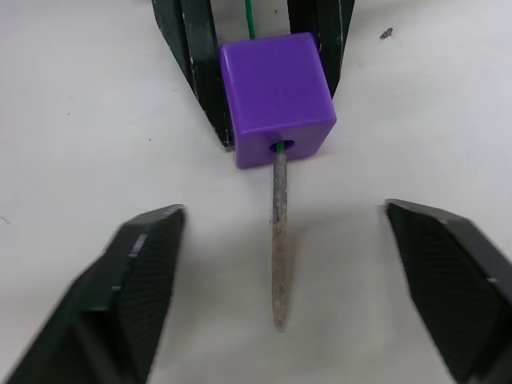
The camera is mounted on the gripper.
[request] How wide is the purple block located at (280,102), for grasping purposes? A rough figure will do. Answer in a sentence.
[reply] Edge to edge, the purple block located at (280,102) spans 0.03 m.
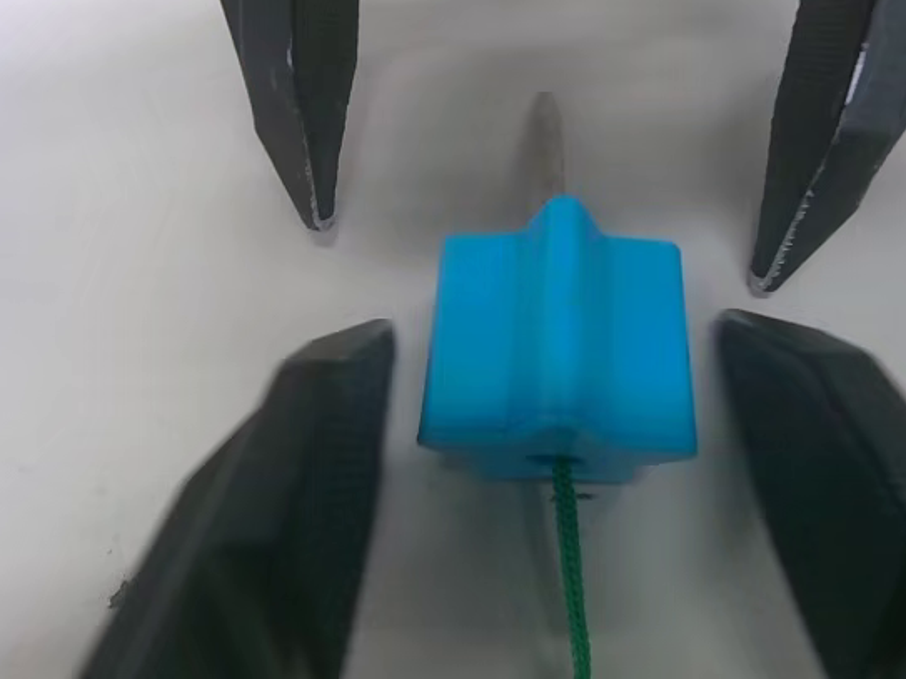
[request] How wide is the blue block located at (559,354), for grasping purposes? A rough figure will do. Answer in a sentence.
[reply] Edge to edge, the blue block located at (559,354) spans 0.03 m.
